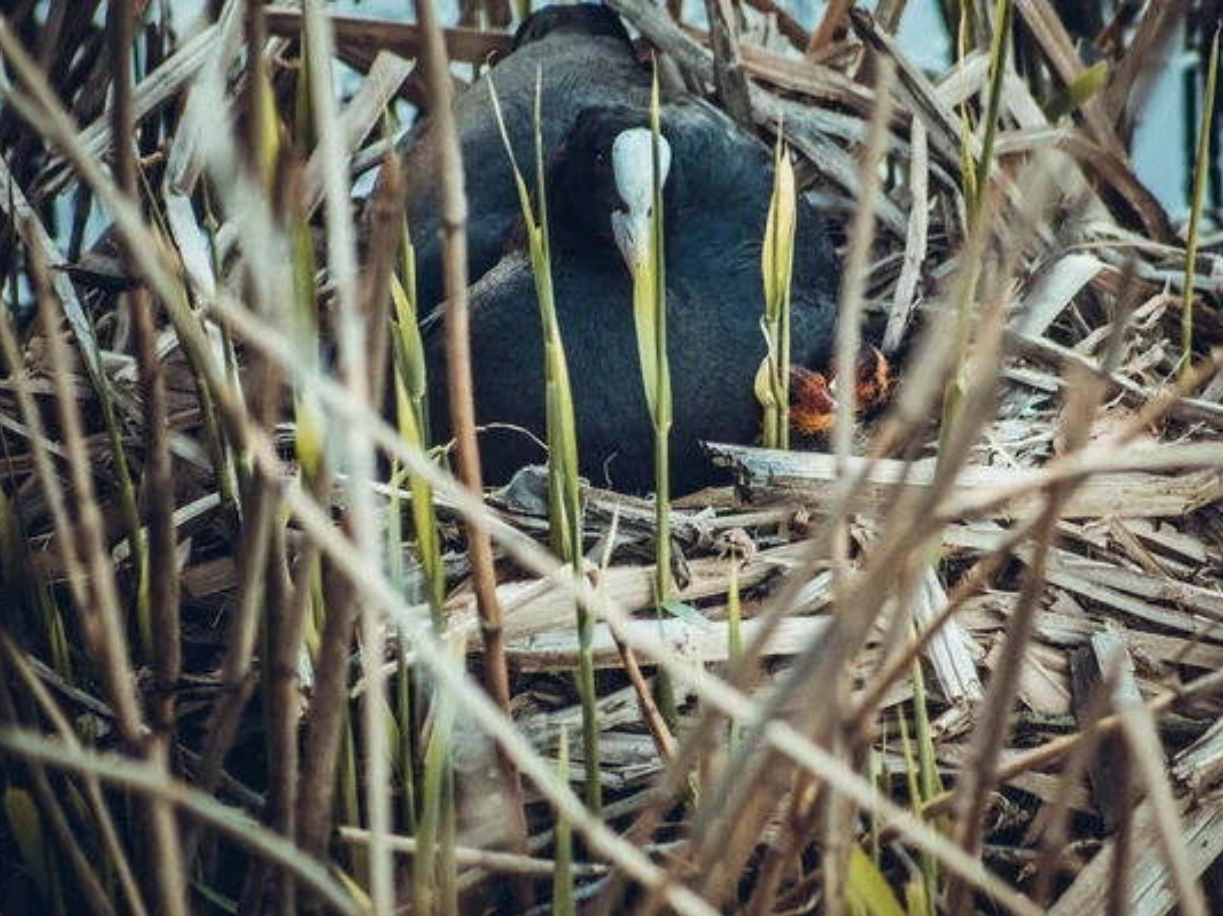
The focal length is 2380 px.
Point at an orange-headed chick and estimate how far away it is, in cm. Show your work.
Position in the image: (811, 409)
Endpoints: (804, 368), (813, 448)
Size in the image = √((813 − 804)² + (448 − 368)²) = 81 px
Actual size ≈ 3.7 cm
Distance = focal length × actual size ÷ size in the image = 2380 × 3.7 ÷ 81 = 108.7 cm
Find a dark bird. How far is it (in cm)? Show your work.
Position in the image: (604, 299)
Endpoints: (499, 478), (760, 143)
Size in the image = √((760 − 499)² + (478 − 143)²) = 425 px
Actual size ≈ 20.0 cm
Distance = focal length × actual size ÷ size in the image = 2380 × 20.0 ÷ 425 = 112.0 cm
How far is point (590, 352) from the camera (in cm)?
110.3
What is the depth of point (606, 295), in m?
1.130
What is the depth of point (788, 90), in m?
1.227
